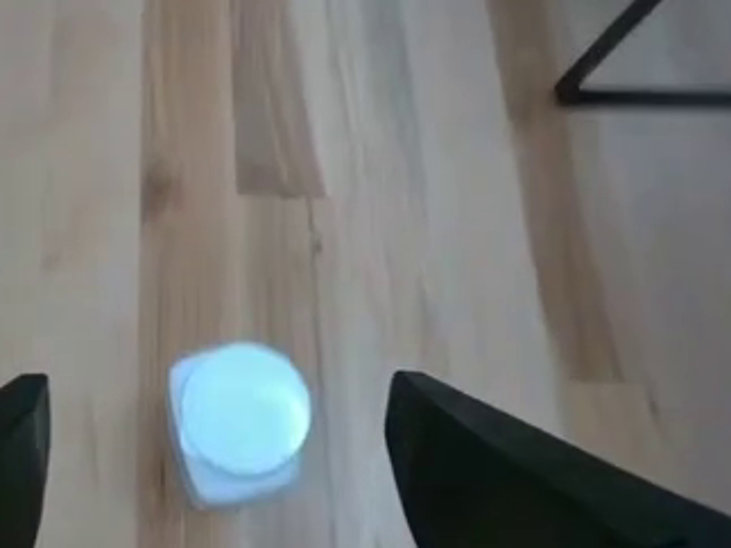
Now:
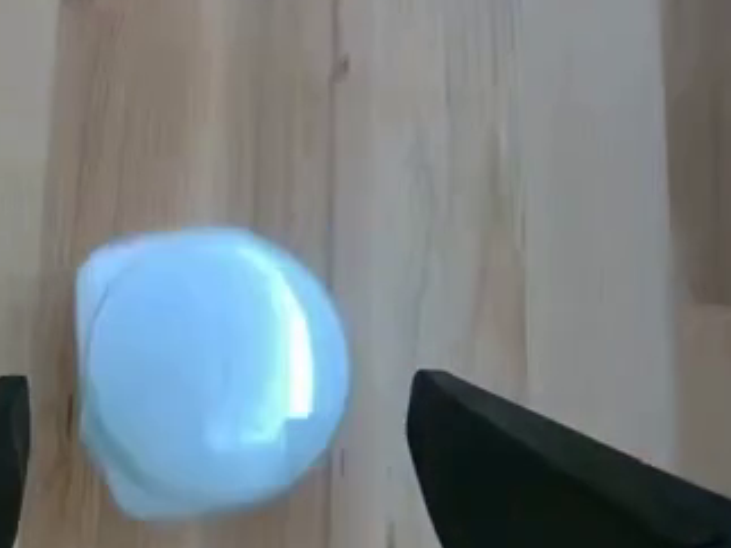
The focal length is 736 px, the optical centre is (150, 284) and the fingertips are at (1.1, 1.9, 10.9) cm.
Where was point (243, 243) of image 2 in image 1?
[262, 350]
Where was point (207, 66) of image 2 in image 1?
[232, 253]
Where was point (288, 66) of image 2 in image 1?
[283, 249]
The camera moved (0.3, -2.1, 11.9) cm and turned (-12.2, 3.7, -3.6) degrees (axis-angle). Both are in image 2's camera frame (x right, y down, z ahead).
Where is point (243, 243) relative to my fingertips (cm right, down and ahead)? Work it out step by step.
Same point in image 1: (262, 350)
Lens distortion: small
With the camera's turn undone = (262, 350) rotated by (12.2, -3.7, 3.6) degrees = (214, 198)
Disparity in y = 198 − 243 = -45 px
Pixels from centre = 198 − 284 = -86 px
Depth = (focal length × move down − pixels from centre × move ahead) ÷ disparity = (736 × (-2.1) − (-86) × 11.9) ÷ (-45) = (-1545.6 − (-1023.4)) ÷ (-45) = -522.2 ÷ (-45) = 11.6 cm
Right of the camera = (x − centre x) × depth ÷ focal length = (243 − 150) × 11.6 ÷ 736 = 1.5 cm
Down from the camera = (y − centre y) × depth ÷ focal length = (243 − 284) × 11.6 ÷ 736 = -0.6 cm
Offset = (right, down, depth) − fingertips = (1.5, -0.6, 11.6) − (1.1, 1.9, 10.9) = (0.4, -2.5, 0.7) cm
If I closed now, would that point be between the fingertips? no
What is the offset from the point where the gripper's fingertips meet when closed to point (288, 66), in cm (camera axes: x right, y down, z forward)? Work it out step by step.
Same point in image 1: (283, 249)
Lens distortion: small
With the camera's turn undone = (283, 249) rotated by (12.2, -3.7, 3.6) degrees = (245, 96)
Disparity in x = 245 − 288 = -43 px
Pixels from centre = 245 − 150 = 95 px
Depth = (focal length × move right − pixels from centre × move ahead) ÷ disparity = (736 × 0.3 − 95 × 11.9) ÷ (-43) = (220.8 − 1130.5) ÷ (-43) = -909.7 ÷ (-43) = 21.2 cm
Right of the camera = (x − centre x) × depth ÷ focal length = (288 − 150) × 21.2 ÷ 736 = 4.0 cm
Down from the camera = (y − centre y) × depth ÷ focal length = (66 − 284) × 21.2 ÷ 736 = -6.3 cm
Offset = (right, down, depth) − fingertips = (4.0, -6.3, 21.2) − (1.1, 1.9, 10.9) = (2.9, -8.2, 10.3) cm
If I closed now, would that point be between the fingertips? no
